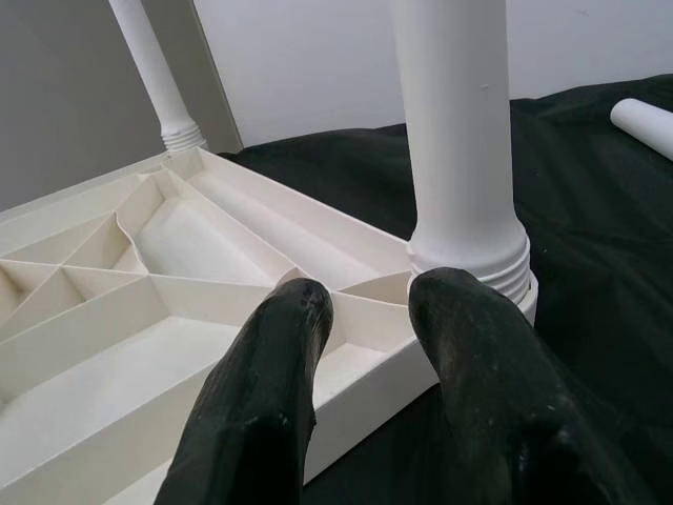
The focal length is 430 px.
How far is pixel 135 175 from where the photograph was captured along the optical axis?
43.4 centimetres

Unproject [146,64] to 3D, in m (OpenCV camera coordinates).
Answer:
(-0.232, -0.220, 0.511)

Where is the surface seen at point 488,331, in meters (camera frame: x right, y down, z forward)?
(0.024, 0.014, 0.069)

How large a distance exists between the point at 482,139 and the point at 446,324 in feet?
0.292

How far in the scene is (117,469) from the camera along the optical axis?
6.31 inches

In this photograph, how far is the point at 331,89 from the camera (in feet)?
1.790

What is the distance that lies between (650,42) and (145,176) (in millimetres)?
524

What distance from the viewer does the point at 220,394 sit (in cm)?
6.2

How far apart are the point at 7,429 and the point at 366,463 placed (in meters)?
0.193

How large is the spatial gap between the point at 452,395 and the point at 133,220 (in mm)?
357

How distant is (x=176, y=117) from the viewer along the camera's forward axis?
1.776 ft

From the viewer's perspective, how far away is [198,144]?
0.549 meters

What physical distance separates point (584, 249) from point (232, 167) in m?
0.321

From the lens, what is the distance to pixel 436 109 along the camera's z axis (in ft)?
0.470

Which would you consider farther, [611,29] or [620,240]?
[611,29]

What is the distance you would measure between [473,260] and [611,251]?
138 millimetres

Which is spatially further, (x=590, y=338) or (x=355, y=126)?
(x=355, y=126)

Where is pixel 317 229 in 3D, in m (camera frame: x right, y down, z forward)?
(-0.015, -0.012, 0.308)

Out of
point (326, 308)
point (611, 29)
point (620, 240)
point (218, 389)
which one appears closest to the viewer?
point (218, 389)

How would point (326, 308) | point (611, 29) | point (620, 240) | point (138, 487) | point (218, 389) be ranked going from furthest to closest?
point (611, 29) > point (620, 240) > point (138, 487) > point (326, 308) > point (218, 389)

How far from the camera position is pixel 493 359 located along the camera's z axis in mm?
63

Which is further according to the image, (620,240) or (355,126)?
(355,126)

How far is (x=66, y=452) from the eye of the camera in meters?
0.149
